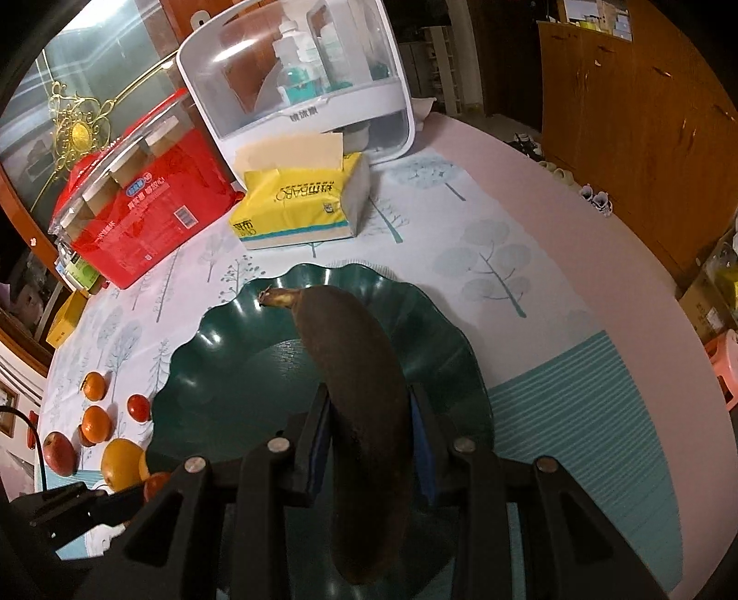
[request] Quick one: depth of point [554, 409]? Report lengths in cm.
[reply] 13.4 centimetres.
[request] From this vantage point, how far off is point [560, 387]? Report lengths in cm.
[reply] Roughly 14.0 centimetres from the viewpoint.
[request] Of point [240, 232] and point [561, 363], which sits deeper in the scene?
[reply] It would be point [240, 232].
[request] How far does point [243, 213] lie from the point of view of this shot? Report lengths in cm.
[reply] The camera is 25.4 centimetres from point [243, 213].
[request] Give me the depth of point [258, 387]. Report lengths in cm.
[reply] 18.6 centimetres, roughly.
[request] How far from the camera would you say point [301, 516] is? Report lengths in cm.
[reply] 13.0 centimetres, roughly.
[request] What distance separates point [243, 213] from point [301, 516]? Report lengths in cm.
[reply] 26.9 centimetres
